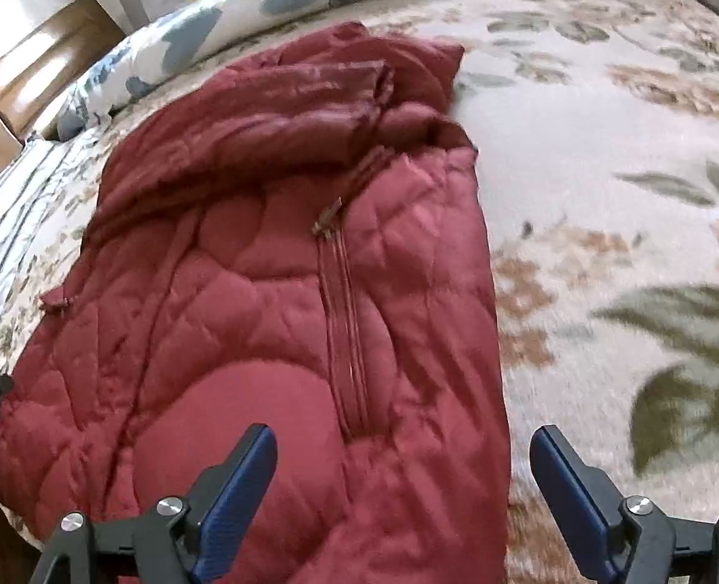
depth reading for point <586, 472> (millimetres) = 75
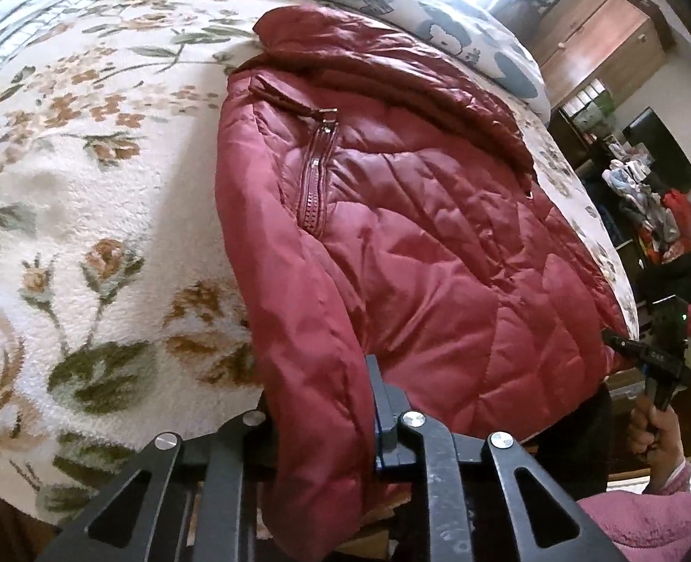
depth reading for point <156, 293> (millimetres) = 131
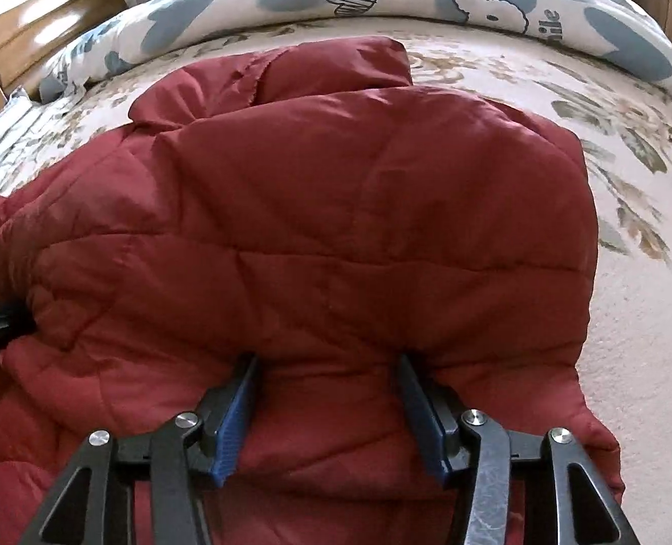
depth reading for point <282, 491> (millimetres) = 85
